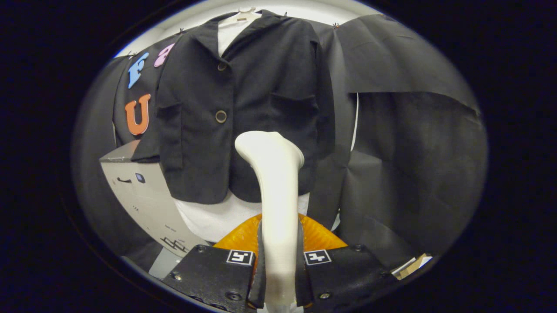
the spot at pixel (285, 96) vs the spot at pixel (367, 88) closest ... The spot at pixel (285, 96).
the spot at pixel (383, 143) rearward offset from the spot at pixel (181, 142) ... 361 mm.
camera range to the spot at pixel (274, 67) ... 229 mm.
the spot at pixel (168, 111) depth from viewpoint ... 202 mm.
depth to the spot at pixel (340, 202) ... 965 mm.
